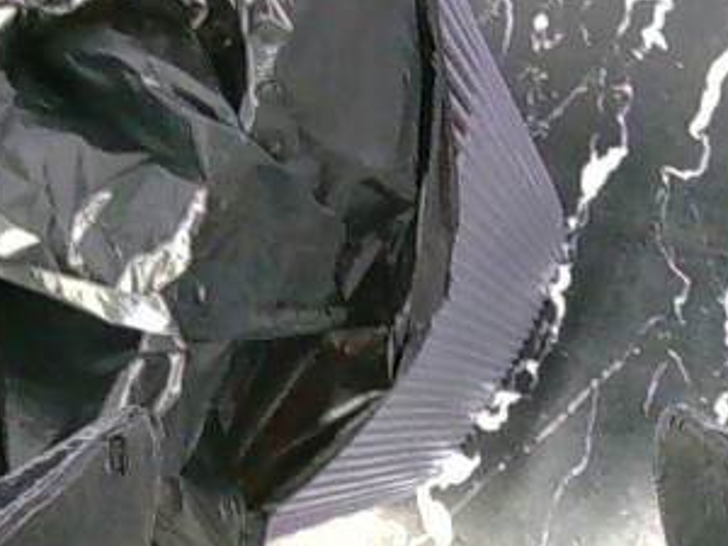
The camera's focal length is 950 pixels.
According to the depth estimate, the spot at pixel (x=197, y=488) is 22 centimetres from the camera.
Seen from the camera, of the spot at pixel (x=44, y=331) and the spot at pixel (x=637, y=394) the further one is the spot at pixel (x=637, y=394).
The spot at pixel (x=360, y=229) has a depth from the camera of 20 centimetres.
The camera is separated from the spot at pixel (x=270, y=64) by 17 centimetres.
